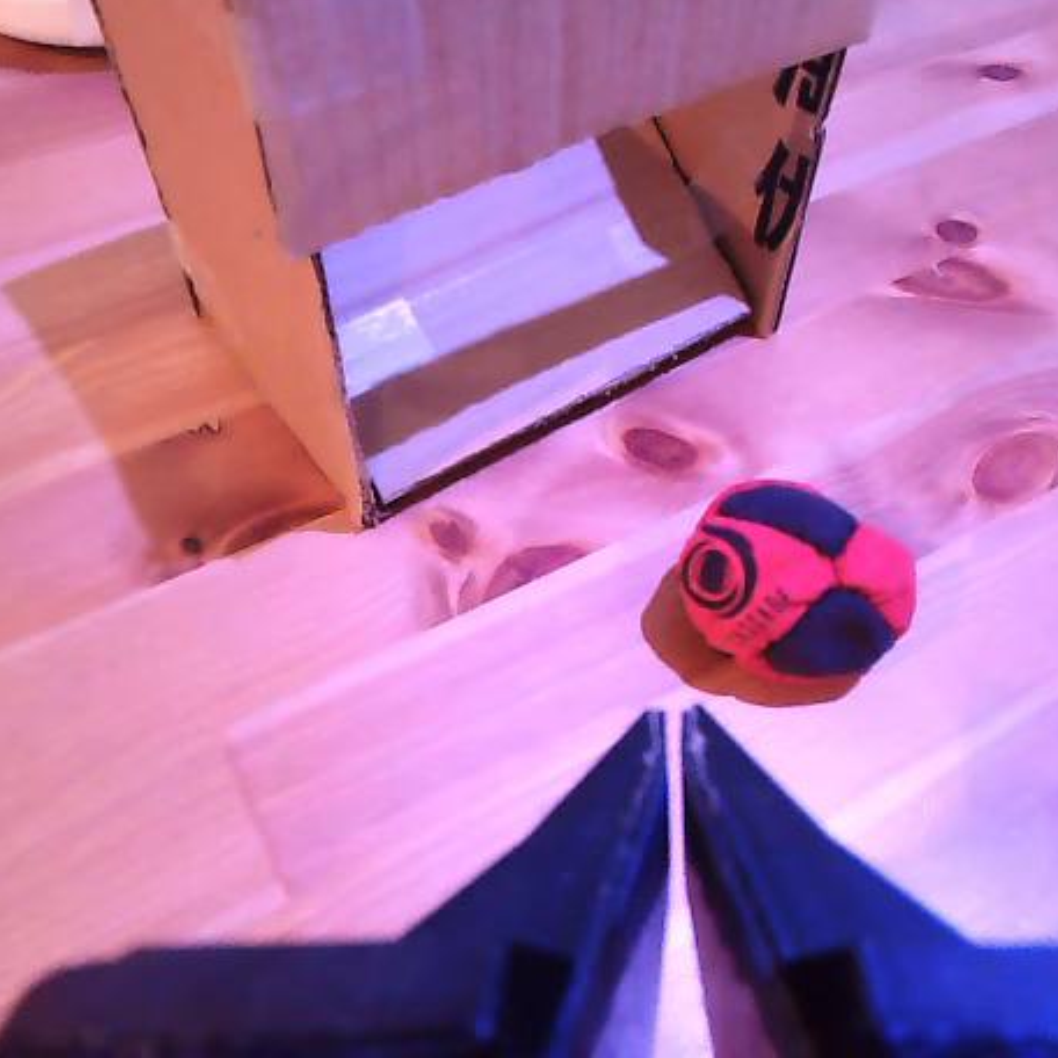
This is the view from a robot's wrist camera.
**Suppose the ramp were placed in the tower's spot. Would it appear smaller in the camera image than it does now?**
no

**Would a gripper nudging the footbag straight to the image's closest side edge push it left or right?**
right

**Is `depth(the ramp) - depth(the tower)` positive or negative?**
positive

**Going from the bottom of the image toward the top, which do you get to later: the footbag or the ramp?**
the ramp

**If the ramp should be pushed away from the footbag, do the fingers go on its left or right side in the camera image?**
right

